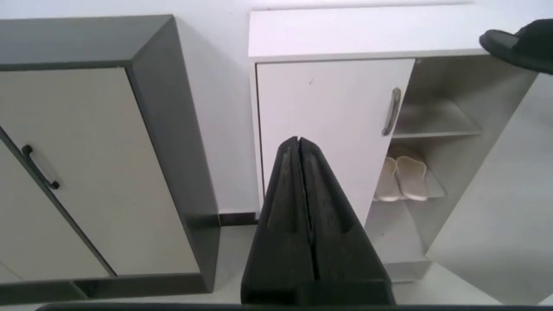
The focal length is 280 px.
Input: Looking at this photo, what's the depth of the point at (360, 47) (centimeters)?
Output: 41.2 cm
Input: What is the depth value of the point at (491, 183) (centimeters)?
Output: 57.0 cm
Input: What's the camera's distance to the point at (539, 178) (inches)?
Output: 20.1 in
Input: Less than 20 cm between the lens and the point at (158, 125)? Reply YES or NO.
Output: NO
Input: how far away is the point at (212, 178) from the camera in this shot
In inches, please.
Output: 35.0 in
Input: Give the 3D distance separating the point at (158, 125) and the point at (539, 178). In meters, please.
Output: 0.691 m
